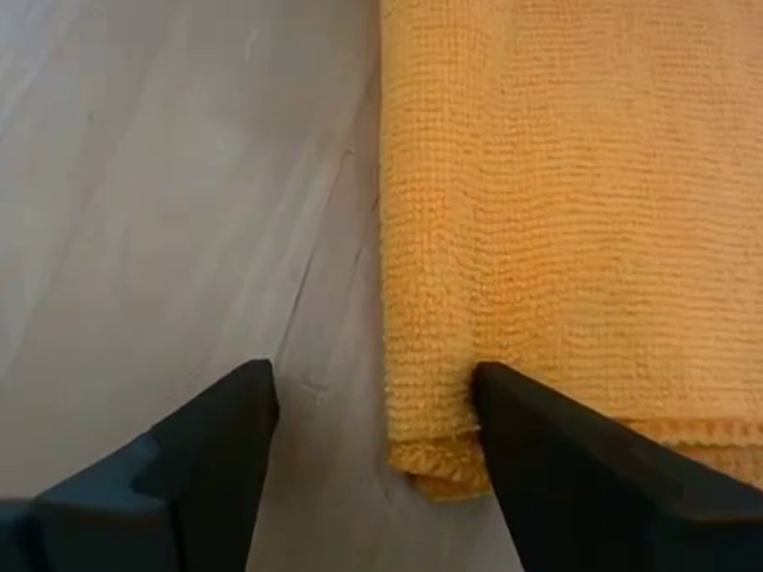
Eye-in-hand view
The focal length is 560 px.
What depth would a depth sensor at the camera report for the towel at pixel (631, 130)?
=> About 11.8 cm.
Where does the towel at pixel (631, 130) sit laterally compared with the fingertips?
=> Right by 5.3 cm.
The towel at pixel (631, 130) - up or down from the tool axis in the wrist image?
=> Up.
